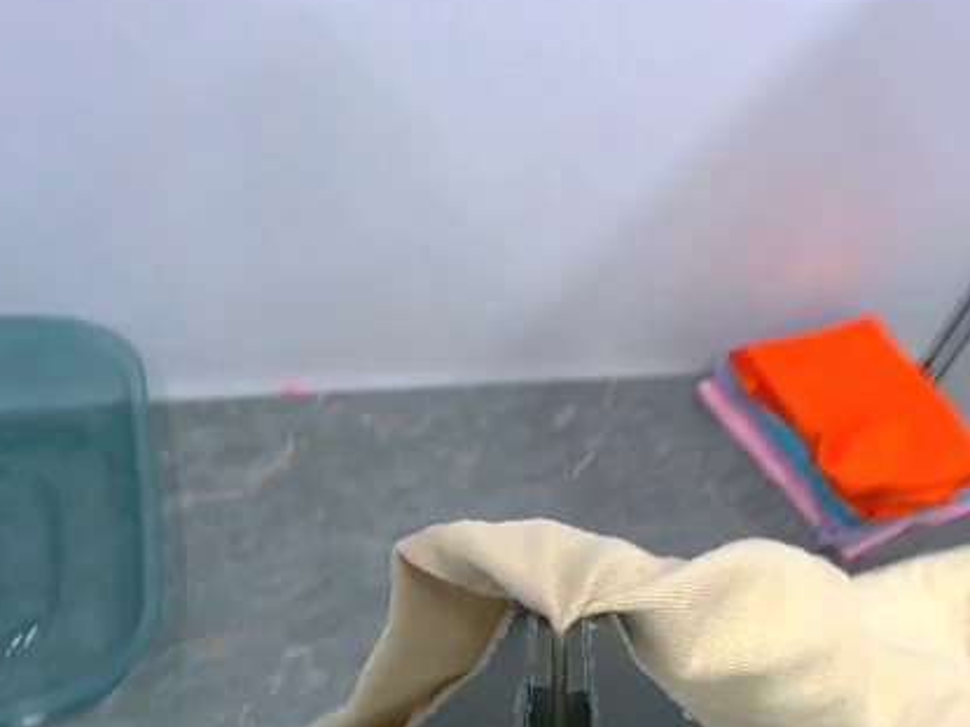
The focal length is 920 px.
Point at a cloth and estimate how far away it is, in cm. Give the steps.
Pixel: (896, 452)
Endpoints: (795, 337), (941, 502)
Span in the image = √((941 - 795)² + (502 - 337)²) = 220 px
Actual span ≈ 22.5 cm
Depth = focal length × actual span / span in the image = 920 × 22.5 / 220 = 94.1 cm
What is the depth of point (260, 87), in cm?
65.7
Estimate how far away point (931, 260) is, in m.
1.03
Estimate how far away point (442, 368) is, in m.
0.92
